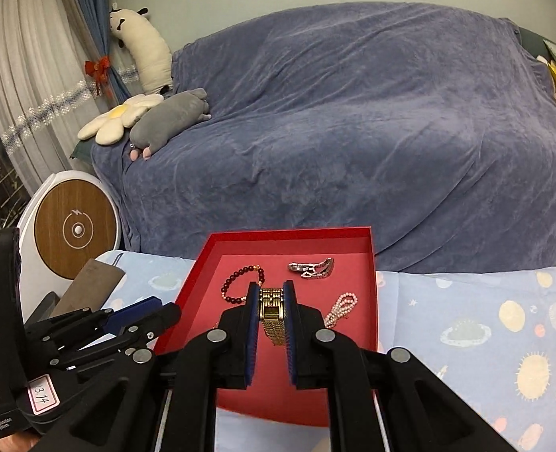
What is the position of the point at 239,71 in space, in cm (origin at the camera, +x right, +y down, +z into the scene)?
(-19.3, -79.9, 108.1)

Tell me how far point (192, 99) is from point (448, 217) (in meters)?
1.173

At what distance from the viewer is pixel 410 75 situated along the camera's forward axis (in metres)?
0.732

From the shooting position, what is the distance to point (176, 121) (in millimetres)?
977

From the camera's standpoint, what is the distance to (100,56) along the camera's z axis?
3.127 feet

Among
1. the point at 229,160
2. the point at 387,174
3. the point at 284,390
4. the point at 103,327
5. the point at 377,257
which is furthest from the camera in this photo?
the point at 229,160

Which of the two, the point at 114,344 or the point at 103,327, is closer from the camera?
the point at 114,344

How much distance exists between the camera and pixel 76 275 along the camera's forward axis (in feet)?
2.587

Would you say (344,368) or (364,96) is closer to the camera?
(344,368)

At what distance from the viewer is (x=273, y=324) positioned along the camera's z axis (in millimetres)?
117

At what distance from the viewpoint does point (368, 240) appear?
0.315 metres

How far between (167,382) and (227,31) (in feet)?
4.908

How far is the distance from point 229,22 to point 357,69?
2.911ft

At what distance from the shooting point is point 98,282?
1.303 feet

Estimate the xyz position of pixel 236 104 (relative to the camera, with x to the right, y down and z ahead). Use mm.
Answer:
(-193, -579, 1057)

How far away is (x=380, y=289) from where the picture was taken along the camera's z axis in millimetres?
285

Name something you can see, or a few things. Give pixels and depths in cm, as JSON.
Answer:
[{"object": "gold watch", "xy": [272, 317], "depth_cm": 11.2}]

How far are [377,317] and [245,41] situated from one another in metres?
1.355
